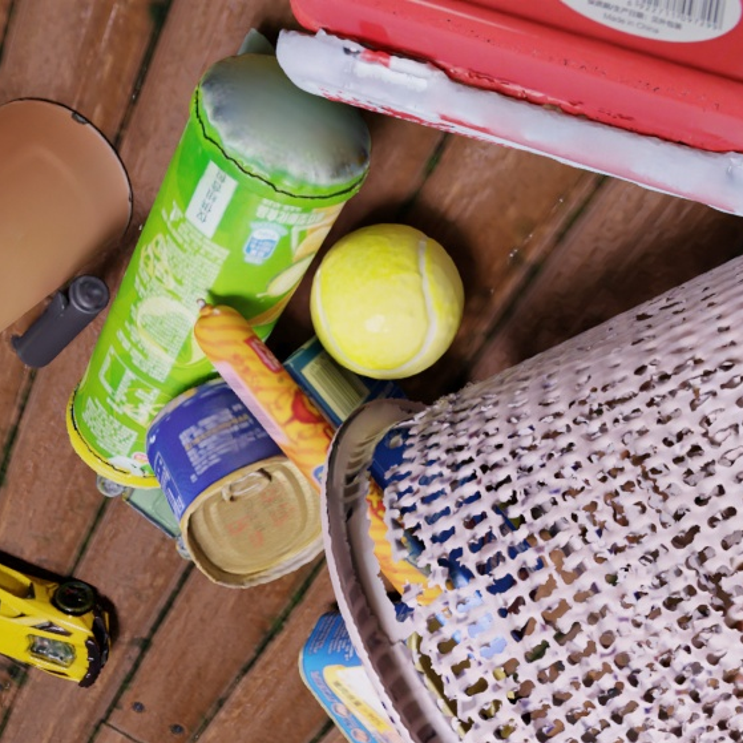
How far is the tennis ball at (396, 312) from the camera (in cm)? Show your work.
Opposite edges: (390, 224), (390, 380)
Real size across the line of sight ≈ 6.6 cm
Size in pixels = 380 − 224 = 156 px
Focal length ≈ 1220 px
Distance from the camera = focal length × real size ÷ size in pixels = 1220 × 6.6 ÷ 156 = 51.6 cm
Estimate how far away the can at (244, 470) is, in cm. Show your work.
Opposite edges: (163, 407), (304, 565)
Real size across the line of sight ≈ 10.0 cm
Size in pixels = √((304 − 163)² + (565 − 407)²) = 212 px
Distance from the camera = focal length × real size ÷ size in pixels = 1220 × 10.0 ÷ 212 = 57.5 cm
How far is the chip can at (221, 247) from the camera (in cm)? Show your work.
Opposite edges: (314, 96), (84, 463)
Real size across the line of sight ≈ 18.8 cm
Size in pixels = √((314 − 84)² + (463 − 96)²) = 433 px
Distance from the camera = focal length × real size ÷ size in pixels = 1220 × 18.8 ÷ 433 = 53.0 cm
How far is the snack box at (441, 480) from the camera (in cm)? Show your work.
Opposite edges: (309, 341), (447, 655)
Real size across the line of sight ≈ 15.4 cm
Size in pixels = √((447 − 309)² + (655 − 341)²) = 343 px
Distance from the camera = focal length × real size ÷ size in pixels = 1220 × 15.4 ÷ 343 = 54.8 cm
